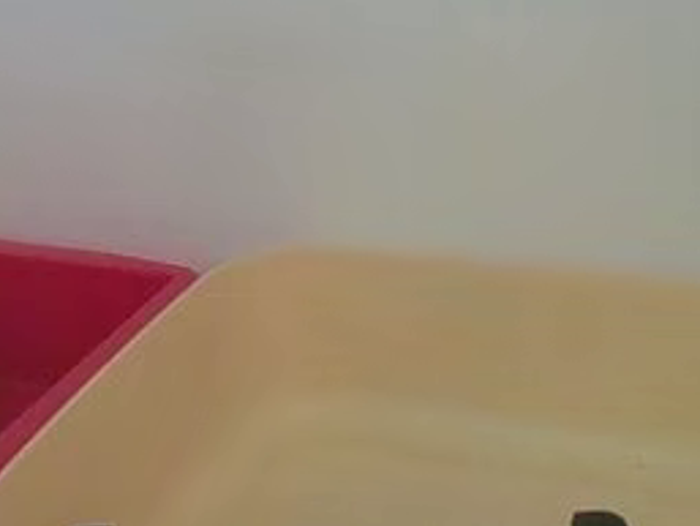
Q1. From the camera, how far is point [388, 1] in centimetres?
A1. 42 cm

Q2. Which is the closer of the two, point [123, 352] or point [216, 213]?
A2. Point [123, 352]

Q3. In three-dimensional space, how far apart are point [388, 1] and point [551, 366] in centimetres?
A3. 17 cm

Q4. Along the viewing direction, how far away is point [325, 140] in centimetres?
A4. 46 cm

Q5. What distance is point [581, 497] from the camera at in centimetres?
A5. 43 cm

Q6. Guess how far point [521, 339] is from the lens. (in centimetres)
A6. 46 cm

Q7. So how far away from us is point [551, 366] in this picture in centimetres?
A7. 46 cm

